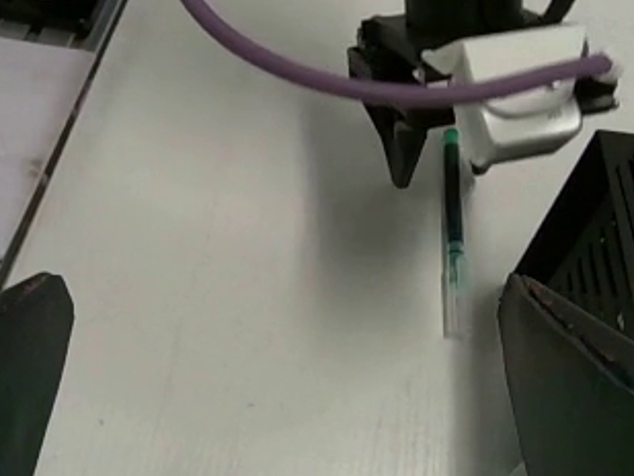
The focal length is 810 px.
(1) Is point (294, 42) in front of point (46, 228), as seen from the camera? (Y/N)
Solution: N
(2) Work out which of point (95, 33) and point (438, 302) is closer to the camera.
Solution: point (438, 302)
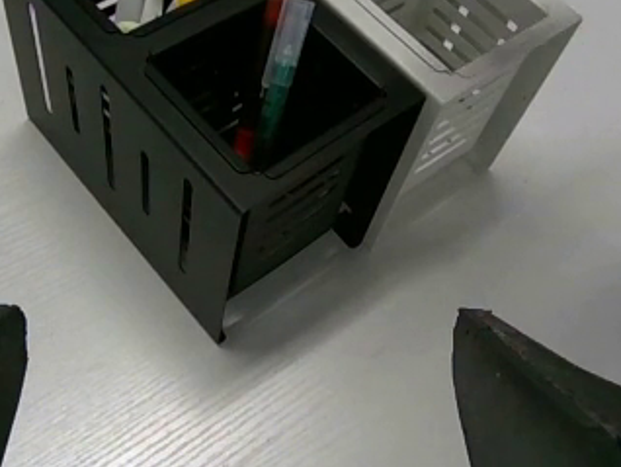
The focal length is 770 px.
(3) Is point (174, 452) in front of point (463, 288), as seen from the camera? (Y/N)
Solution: Y
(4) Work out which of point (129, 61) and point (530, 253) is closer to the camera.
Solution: point (129, 61)
